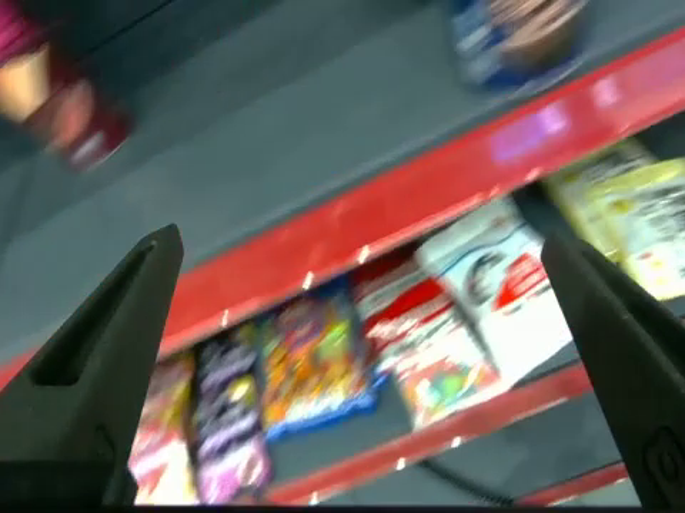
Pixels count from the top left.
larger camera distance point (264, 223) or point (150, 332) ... Point (264, 223).
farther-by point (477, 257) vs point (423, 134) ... 36.4 cm.
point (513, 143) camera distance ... 25.8 cm.
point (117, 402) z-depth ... 8.6 cm.
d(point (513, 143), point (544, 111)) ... 2.2 cm.
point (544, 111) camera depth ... 25.2 cm.
